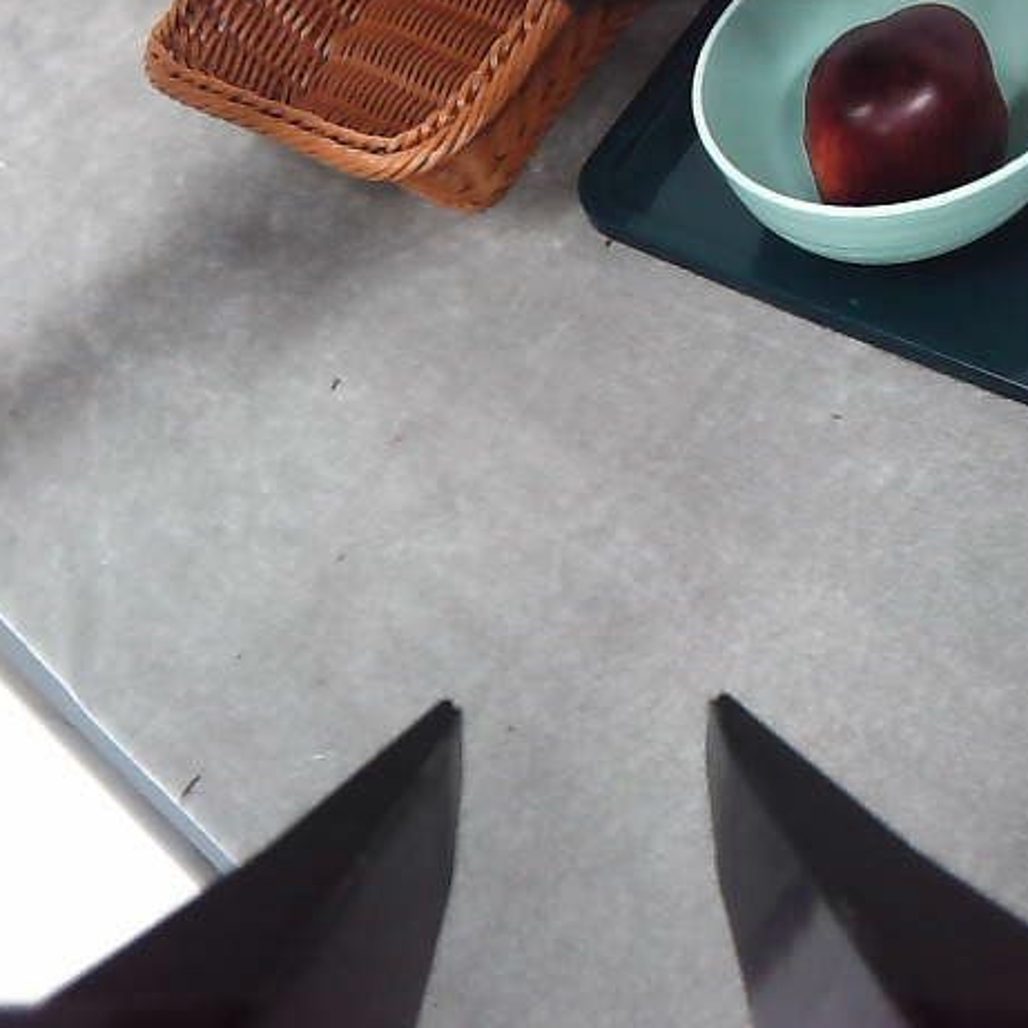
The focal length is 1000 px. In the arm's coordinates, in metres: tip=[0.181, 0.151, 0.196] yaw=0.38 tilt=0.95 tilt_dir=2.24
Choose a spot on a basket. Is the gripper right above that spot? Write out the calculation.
Basket: pixel (400, 70)
Spot straight below the gripper: (823, 916)
Offset right in the image ≈ -0.145 m
Offset up in the image ≈ 0.360 m
Image right, in the arm's axes = (cos(yaw), sin(yaw)) = (cos(0.38), sin(0.38)) = (0.929, 0.371)
Image up, in the arm's axes = (-sin(yaw), cos(yaw)) = (-0.371, 0.929)
Move = offset right × image right + offset up × image up = -0.145 × (0.929, 0.371) + 0.360 × (-0.371, 0.929) = (-0.268, 0.281) m
New position = tip + move = (0.181, 0.151) + (-0.268, 0.281) = (-0.087, 0.432) m
Length of the move = √((-0.268)² + 0.281²) = 0.388 m
Lined up (within 0.02 m)? 0.388 ≥ 0.02, so no
